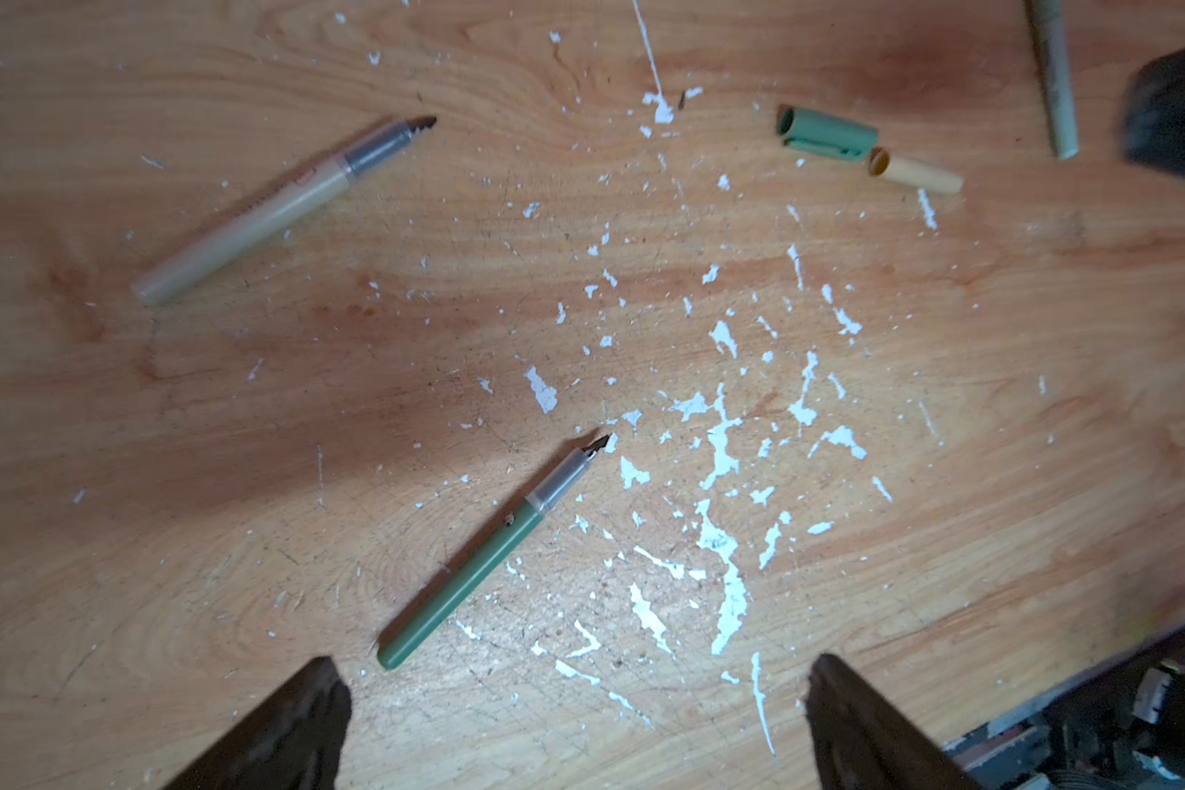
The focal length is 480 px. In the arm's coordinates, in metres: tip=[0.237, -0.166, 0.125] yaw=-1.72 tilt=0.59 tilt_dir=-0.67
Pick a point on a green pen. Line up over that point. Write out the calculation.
Green pen: pixel (483, 560)
Spot straight below the gripper: (488, 553)
Error right in the picture ≈ -0.002 m
Error up in the picture ≈ -0.002 m
Picture right, in the arm's axes = (cos(yaw), sin(yaw)) = (cos(-1.72), sin(-1.72)) = (-0.149, -0.989)
Picture up, in the arm's axes = (-sin(yaw), cos(yaw)) = (0.989, -0.149)
Move = error right × picture right + error up × picture up = -0.002 × (-0.149, -0.989) + (-0.002) × (0.989, -0.149) = (-0.002, 0.002) m
Goal = tip + move = (0.237, -0.166) + (-0.002, 0.002) = (0.235, -0.164) m
Length of the move = √((-0.002)² + 0.002²) = 0.003 m
Lined up before the move (within 0.02 m)? 0.003 < 0.02, so yes
